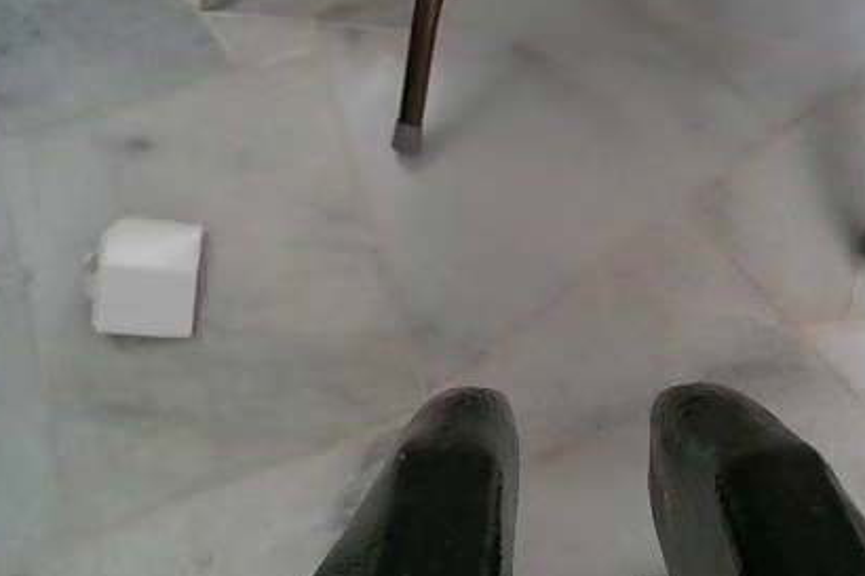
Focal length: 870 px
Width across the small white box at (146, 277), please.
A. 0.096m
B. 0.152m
A
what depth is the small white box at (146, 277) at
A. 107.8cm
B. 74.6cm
B
